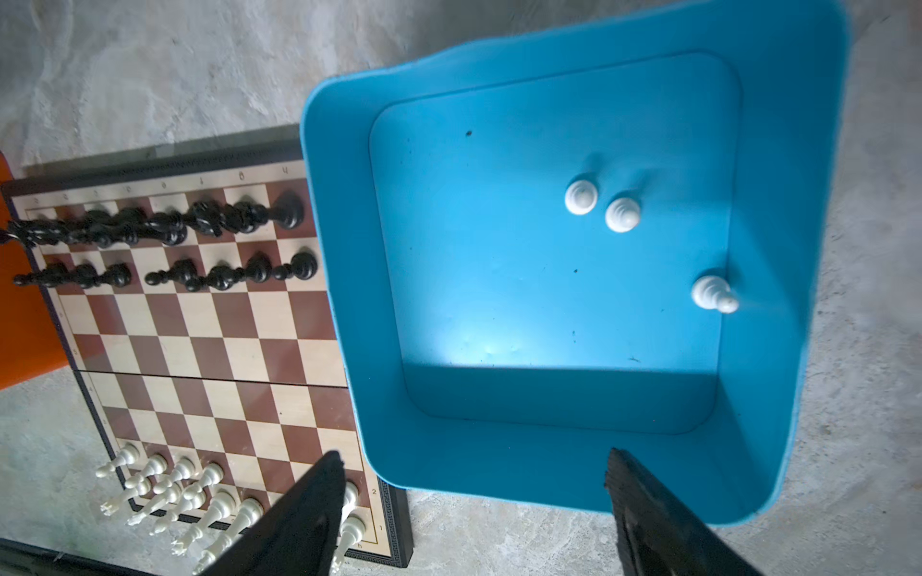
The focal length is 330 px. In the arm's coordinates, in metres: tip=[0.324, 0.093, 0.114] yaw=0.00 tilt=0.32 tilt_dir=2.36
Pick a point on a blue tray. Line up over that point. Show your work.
Blue tray: at (533, 346)
Going straight down, the gripper lands at: (511, 330)
Offset right in the picture ≈ 0.013 m
Offset up in the picture ≈ -0.009 m
Picture right, in the arm's axes = (cos(yaw), sin(yaw)) = (cos(0.00), sin(0.00)) = (1.000, 0.000)
Picture up, in the arm's axes = (-sin(yaw), cos(yaw)) = (0.000, 1.000)
Move = offset right × picture right + offset up × picture up = 0.013 × (1.000, 0.000) + (-0.009) × (0.000, 1.000) = (0.013, -0.009) m
New position = tip + move = (0.324, 0.093) + (0.013, -0.009) = (0.337, 0.084) m
Length of the move = √(0.013² + (-0.009)²) = 0.016 m
Lined up already (within 0.02 m)? 0.016 < 0.02, so yes
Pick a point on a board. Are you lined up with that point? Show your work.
Board: at (209, 373)
Going straight down, the gripper lands at: (511, 330)
Offset right in the picture ≈ -0.221 m
Offset up in the picture ≈ -0.046 m
Picture right, in the arm's axes = (cos(yaw), sin(yaw)) = (cos(0.00), sin(0.00)) = (1.000, 0.000)
Picture up, in the arm's axes = (-sin(yaw), cos(yaw)) = (0.000, 1.000)
Move = offset right × picture right + offset up × picture up = -0.221 × (1.000, 0.000) + (-0.046) × (0.000, 1.000) = (-0.221, -0.046) m
New position = tip + move = (0.324, 0.093) + (-0.221, -0.046) = (0.103, 0.047) m
Length of the move = √((-0.221)² + (-0.046)²) = 0.226 m
Lined up (within 0.02 m)? 0.226 ≥ 0.02, so no
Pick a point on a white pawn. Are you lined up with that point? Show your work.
White pawn: at (126, 457)
Going straight down, the gripper lands at: (511, 330)
Offset right in the picture ≈ -0.325 m
Offset up in the picture ≈ -0.130 m
Picture right, in the arm's axes = (cos(yaw), sin(yaw)) = (cos(0.00), sin(0.00)) = (1.000, 0.000)
Picture up, in the arm's axes = (-sin(yaw), cos(yaw)) = (0.000, 1.000)
Move = offset right × picture right + offset up × picture up = -0.325 × (1.000, 0.000) + (-0.130) × (0.000, 1.000) = (-0.325, -0.130) m
New position = tip + move = (0.324, 0.093) + (-0.325, -0.130) = (-0.001, -0.037) m
Length of the move = √((-0.325)² + (-0.130)²) = 0.350 m
Lined up (within 0.02 m)? 0.350 ≥ 0.02, so no
